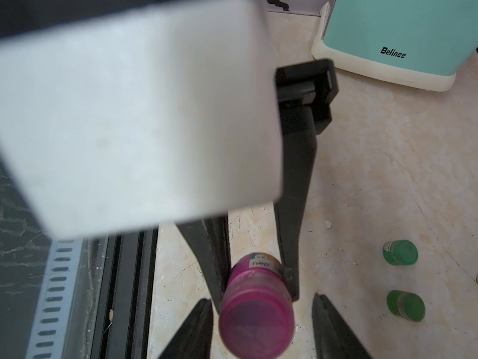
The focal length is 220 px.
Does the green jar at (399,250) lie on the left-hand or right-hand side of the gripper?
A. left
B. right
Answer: B.
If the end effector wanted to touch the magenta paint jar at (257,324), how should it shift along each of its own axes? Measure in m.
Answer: Left 0.002 metres, down 0.007 metres, back 0.002 metres
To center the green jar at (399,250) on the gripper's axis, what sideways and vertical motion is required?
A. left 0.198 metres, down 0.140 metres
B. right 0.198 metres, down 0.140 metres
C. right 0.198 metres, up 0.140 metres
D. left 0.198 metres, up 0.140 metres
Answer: B.
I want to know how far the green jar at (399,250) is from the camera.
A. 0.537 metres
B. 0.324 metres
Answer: B.
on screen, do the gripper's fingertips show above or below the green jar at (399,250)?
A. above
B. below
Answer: B.
